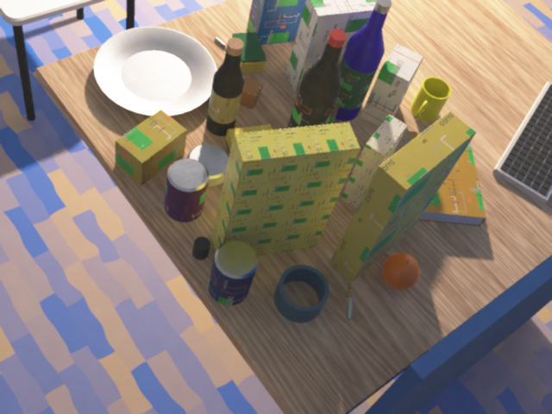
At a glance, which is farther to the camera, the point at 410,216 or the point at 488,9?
the point at 488,9

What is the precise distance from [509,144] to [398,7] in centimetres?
47.7

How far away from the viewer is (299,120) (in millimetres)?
1384

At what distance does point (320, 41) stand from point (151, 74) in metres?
0.368

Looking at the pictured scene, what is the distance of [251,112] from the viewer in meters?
1.500

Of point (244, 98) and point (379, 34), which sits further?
point (244, 98)

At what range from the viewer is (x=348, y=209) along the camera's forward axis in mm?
1407

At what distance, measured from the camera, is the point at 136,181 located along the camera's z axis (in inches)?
52.89

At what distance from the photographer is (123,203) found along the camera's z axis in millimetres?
2305

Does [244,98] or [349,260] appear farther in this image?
[244,98]

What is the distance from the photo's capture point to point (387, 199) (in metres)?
1.107

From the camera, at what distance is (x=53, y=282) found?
210.8cm

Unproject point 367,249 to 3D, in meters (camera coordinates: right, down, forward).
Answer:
(0.160, 0.074, 1.217)

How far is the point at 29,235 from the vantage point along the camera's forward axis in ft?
7.150

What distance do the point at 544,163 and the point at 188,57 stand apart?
82.4 cm

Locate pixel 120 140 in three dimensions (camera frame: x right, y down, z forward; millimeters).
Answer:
(-290, -124, 1303)

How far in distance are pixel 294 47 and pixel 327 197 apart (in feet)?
1.512
